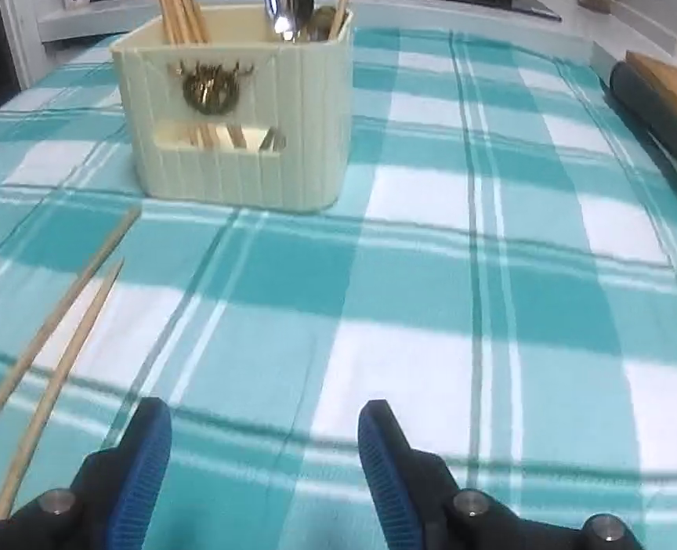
the spot at (570, 325) distance to camera	271 millimetres
the spot at (539, 56) depth (from camera)	666 millimetres
range to the spot at (328, 385)	236 millimetres
closer to viewer the spot at (643, 232) vs the spot at (104, 100)	the spot at (643, 232)
the spot at (58, 344) camera range	240 millimetres
